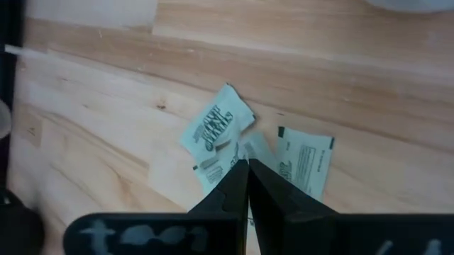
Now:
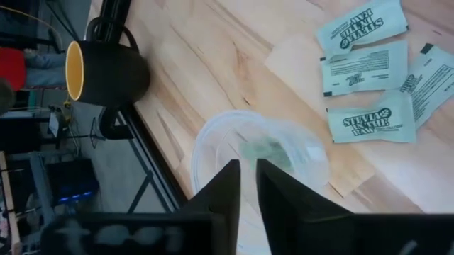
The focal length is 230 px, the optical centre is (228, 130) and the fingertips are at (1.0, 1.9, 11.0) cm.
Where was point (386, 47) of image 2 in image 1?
[245, 140]
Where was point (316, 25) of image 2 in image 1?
[177, 133]
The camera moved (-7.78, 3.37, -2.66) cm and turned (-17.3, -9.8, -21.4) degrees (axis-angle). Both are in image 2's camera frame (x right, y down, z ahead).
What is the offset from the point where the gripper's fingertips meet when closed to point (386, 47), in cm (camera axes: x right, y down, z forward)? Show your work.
In image 1: (245, 140)
Lens distortion: small
Corrected for the turn = (245, 140) rotated by (17.3, 9.8, 21.4) degrees = (294, 84)
Disparity in x = 294 - 386 = -92 px
Pixels from centre = 294 - 228 = 66 px
Depth = (focal length * move right - pixels from centre * move ahead) / disparity = (230 * (-7.78) - 66 * (-2.66)) / (-92) = (-1789.4 - (-175.56)) / (-92) = -1613.84 / (-92) = 17.5 cm
Right of the camera = (x - centre x) * depth / focal length = (386 - 228) * 17.5 / 230 = 12.0 cm
Down from the camera = (y - centre y) * depth / focal length = (47 - 130) * 17.5 / 230 = -6.3 cm
Offset = (right, down, depth) - fingertips = (12.0, -6.3, 17.5) - (1.0, 1.9, 11.0) = (11.0, -8.2, 6.5) cm
Between the fingers? no
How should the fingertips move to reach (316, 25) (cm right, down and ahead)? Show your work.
In image 1: (177, 133)
Lens distortion: small
Corrected for the turn = (177, 133) rotated by (17.3, 9.8, 21.4) degrees = (231, 51)
Disparity in x = 231 - 316 = -85 px
Pixels from centre = 231 - 228 = 3 px
Depth = (focal length * move right - pixels from centre * move ahead) / disparity = (230 * (-7.78) - 3 * (-2.66)) / (-85) = (-1789.4 - (-7.98)) / (-85) = -1781.42 / (-85) = 21.0 cm
Right of the camera = (x - centre x) * depth / focal length = (316 - 228) * 21.0 / 230 = 8.0 cm
Down from the camera = (y - centre y) * depth / focal length = (25 - 130) * 21.0 / 230 = -9.6 cm
Offset = (right, down, depth) - fingertips = (8.0, -9.6, 21.0) - (1.0, 1.9, 11.0) = (7.0, -11.5, 10.0) cm
Between the fingers? no
